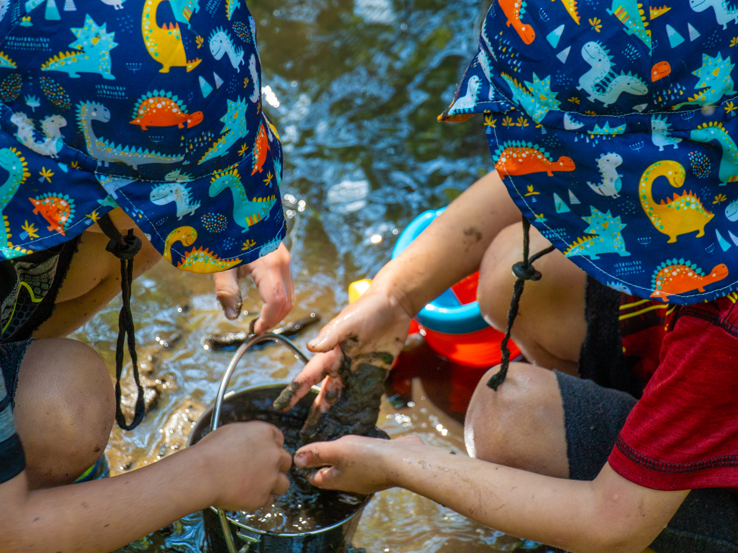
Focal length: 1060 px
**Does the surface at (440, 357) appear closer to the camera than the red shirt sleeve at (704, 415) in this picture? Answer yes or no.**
no

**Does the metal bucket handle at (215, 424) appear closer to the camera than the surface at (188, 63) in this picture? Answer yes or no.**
no

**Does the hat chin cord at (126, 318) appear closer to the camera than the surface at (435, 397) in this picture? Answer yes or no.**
yes

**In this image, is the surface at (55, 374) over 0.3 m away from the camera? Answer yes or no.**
yes

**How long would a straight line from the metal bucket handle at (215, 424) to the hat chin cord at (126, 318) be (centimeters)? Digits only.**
9.4

